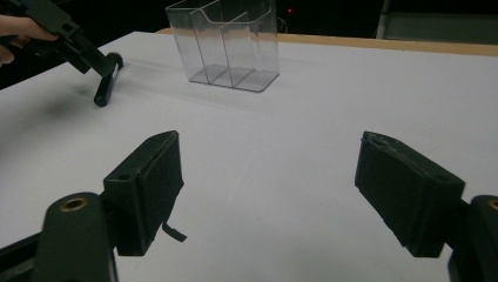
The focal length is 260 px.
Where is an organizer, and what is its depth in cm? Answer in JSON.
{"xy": [223, 29], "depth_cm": 28.7}
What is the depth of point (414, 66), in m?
0.322
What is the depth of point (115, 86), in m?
0.403
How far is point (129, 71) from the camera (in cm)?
44.4
